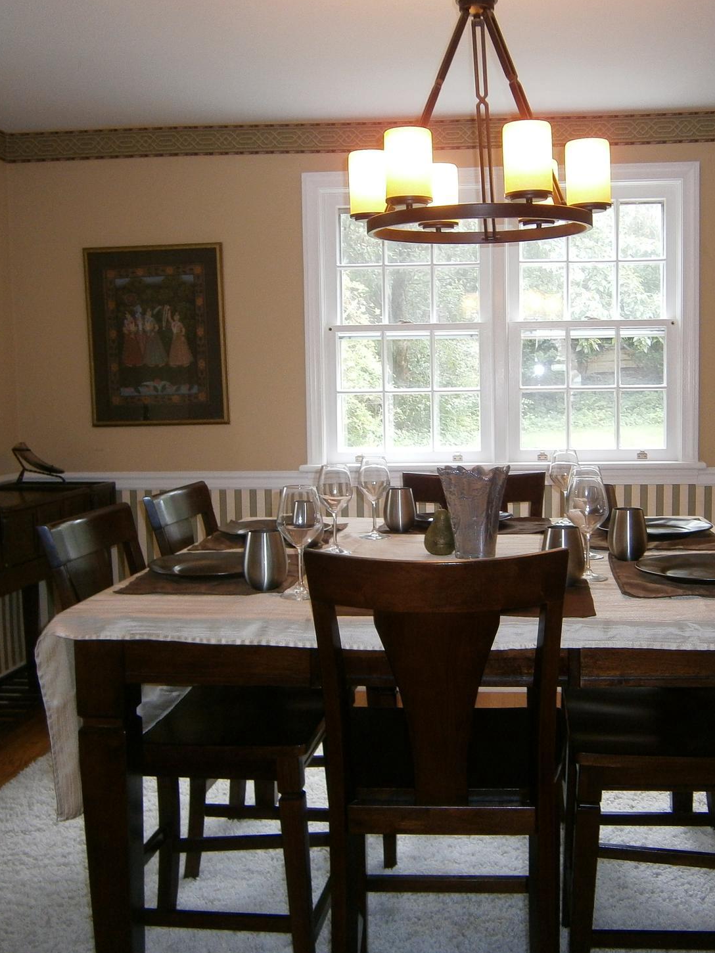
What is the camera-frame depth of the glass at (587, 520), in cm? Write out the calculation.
Edge pixels: (585, 466), (590, 581)
Physical span across the line of sight ≈ 24.7 cm
Span in the image = √((590 - 585)² + (581 - 466)²) = 115 px
Focal length ≈ 1010 px
Depth = focal length · physical span / span in the image = 1010 · 24.7 / 115 = 216.9 cm
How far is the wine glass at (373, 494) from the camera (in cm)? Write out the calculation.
Edge pixels: (373, 460), (373, 539)
Physical span across the line of sight ≈ 22.2 cm
Span in the image = 539 - 460 = 79 px
Depth = focal length · physical span / span in the image = 1010 · 22.2 / 79 = 283.8 cm
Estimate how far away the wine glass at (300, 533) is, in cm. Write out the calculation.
Edge pixels: (299, 485), (299, 600)
Physical span across the line of sight ≈ 22.8 cm
Span in the image = 600 - 485 = 115 px
Depth = focal length · physical span / span in the image = 1010 · 22.8 / 115 = 200.2 cm
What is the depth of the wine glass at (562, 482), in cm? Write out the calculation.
Edge pixels: (569, 450), (553, 513)
Physical span across the line of sight ≈ 19.9 cm
Span in the image = √((569 - 553)² + (513 - 450)²) = 65 px
Depth = focal length · physical span / span in the image = 1010 · 19.9 / 65 = 309.2 cm
